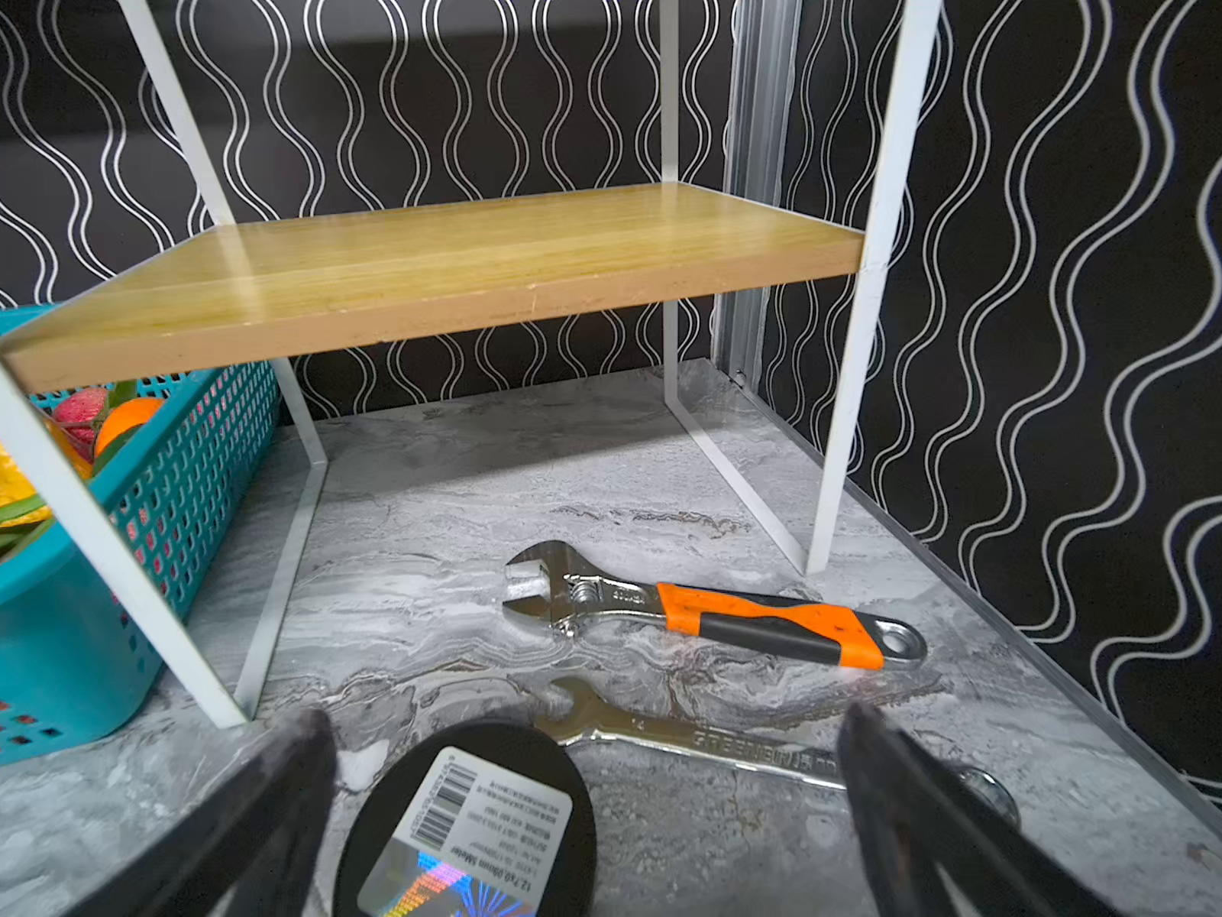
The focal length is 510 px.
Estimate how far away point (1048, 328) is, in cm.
25.4
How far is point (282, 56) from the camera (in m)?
0.372
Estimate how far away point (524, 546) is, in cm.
30.9
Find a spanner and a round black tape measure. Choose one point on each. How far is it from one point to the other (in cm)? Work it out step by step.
Spanner: at (797, 628), depth ≈ 23.4 cm
Round black tape measure: at (467, 857), depth ≈ 16.2 cm
Gap in the image plane ≈ 14.1 cm
Depth gap = 23.4 - 16.2 = 7.2 cm
Distance = sqrt(gap in the image plane^2 + depth gap^2) = sqrt(14.1^2 + 7.2^2) = 15.8 cm
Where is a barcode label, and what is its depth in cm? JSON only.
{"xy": [451, 794], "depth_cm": 17.8}
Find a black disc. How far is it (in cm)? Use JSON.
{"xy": [512, 746], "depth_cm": 19.0}
